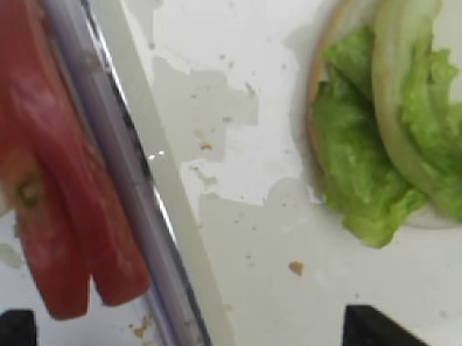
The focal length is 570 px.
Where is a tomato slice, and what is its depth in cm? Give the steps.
Pixel: (11, 11)
Edges: (37, 150), (84, 132)
Size in the image = sqrt((84 - 37)^2 + (150 - 132)^2) = 50 px
Actual size: about 1.2 cm
Distance from the camera = focal length * actual size / size in the image = 570 * 1.2 / 50 = 13.7 cm
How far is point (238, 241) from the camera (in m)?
0.214
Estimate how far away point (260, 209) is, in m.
0.210
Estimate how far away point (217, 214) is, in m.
0.209
